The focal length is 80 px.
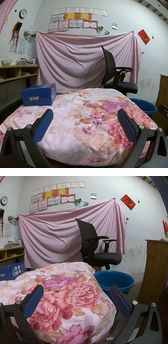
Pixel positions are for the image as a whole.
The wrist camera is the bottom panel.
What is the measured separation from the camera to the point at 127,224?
1290 millimetres

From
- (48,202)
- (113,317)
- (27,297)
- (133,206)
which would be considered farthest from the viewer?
(133,206)

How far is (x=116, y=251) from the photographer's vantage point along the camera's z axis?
1329 millimetres

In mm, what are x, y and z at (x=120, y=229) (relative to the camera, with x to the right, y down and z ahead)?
(626, -513, 1189)

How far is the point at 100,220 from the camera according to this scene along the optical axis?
1.214 meters

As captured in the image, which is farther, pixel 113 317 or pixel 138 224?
pixel 138 224

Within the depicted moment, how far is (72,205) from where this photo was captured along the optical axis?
1159 mm

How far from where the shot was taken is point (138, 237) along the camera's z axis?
1356 mm

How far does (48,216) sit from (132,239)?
64.30 inches

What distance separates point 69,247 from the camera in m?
1.236

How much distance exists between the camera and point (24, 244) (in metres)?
1.095

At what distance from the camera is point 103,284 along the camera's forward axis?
1.788 ft

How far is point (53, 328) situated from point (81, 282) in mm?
207

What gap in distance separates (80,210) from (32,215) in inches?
35.05

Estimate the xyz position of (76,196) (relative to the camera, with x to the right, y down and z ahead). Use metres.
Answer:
(-0.095, -1.172, 1.127)

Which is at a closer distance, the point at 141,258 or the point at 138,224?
the point at 138,224

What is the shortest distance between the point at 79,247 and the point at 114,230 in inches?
27.42
